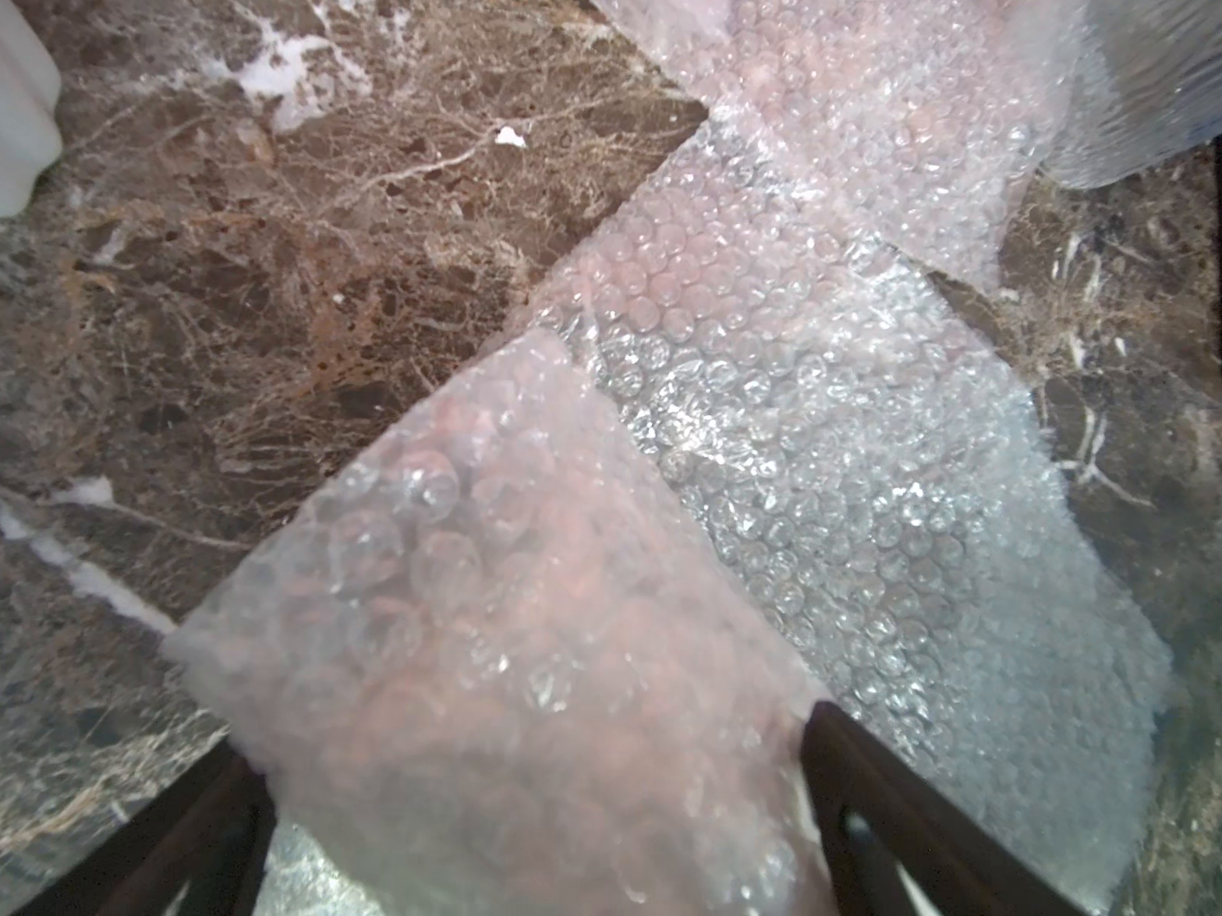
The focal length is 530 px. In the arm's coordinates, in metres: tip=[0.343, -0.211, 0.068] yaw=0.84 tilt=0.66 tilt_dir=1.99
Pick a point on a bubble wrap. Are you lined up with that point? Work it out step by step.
Bubble wrap: pixel (894, 89)
Where the gripper would land if lowered vertically: (485, 653)
Gap right in the picture ≈ 0.158 m
Gap up in the picture ≈ 0.187 m
Picture right, in the arm's axes = (cos(yaw), sin(yaw)) = (cos(0.84), sin(0.84)) = (0.667, 0.745)
Picture up, in the arm's axes = (-sin(yaw), cos(yaw)) = (-0.745, 0.667)
Move = gap right × picture right + gap up × picture up = 0.158 × (0.667, 0.745) + 0.187 × (-0.745, 0.667) = (-0.034, 0.242) m
Target = tip + move = (0.343, -0.211) + (-0.034, 0.242) = (0.309, 0.031) m
Distance to move = √((-0.034)² + 0.242²) = 0.244 m
Lined up (within 0.02 m)? 0.244 ≥ 0.02, so no
